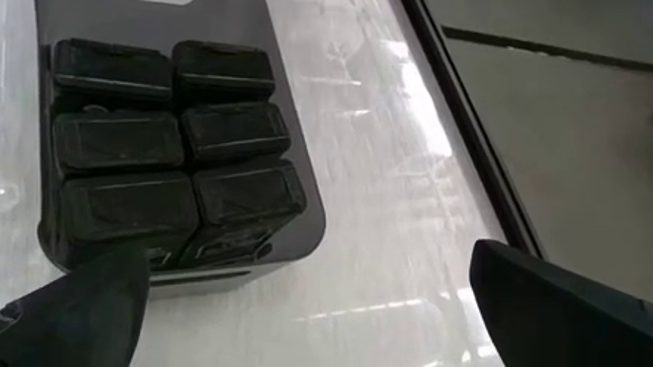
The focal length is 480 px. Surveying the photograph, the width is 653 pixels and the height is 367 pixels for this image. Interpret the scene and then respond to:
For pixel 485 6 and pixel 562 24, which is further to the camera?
pixel 562 24

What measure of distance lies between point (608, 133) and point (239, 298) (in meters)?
2.358

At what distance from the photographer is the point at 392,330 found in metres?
0.345

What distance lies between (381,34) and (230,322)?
0.332m

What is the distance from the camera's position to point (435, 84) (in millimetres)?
499

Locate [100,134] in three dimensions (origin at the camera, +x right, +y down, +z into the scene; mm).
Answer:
(-105, -23, 213)

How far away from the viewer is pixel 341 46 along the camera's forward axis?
458mm

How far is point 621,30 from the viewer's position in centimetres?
287.4

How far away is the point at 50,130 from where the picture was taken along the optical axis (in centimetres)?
21.3

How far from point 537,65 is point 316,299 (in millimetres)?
2229

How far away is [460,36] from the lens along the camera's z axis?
209.3 cm

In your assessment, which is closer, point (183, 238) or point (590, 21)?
point (183, 238)

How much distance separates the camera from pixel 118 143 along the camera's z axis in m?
0.215

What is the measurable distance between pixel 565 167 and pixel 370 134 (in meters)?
1.789

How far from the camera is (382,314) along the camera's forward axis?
34.7 centimetres

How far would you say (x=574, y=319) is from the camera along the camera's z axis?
80 mm

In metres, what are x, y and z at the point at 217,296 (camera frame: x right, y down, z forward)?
(-0.069, 0.071, 0.293)

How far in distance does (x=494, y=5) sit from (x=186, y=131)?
2427 mm

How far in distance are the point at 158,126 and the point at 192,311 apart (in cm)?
11.8

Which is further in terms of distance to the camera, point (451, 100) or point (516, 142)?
point (516, 142)

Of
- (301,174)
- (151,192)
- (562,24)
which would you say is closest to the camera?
(151,192)

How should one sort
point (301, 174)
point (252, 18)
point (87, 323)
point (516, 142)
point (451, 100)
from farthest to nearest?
1. point (516, 142)
2. point (451, 100)
3. point (252, 18)
4. point (301, 174)
5. point (87, 323)

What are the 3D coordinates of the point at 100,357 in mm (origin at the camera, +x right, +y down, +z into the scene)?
(-39, 30, 78)
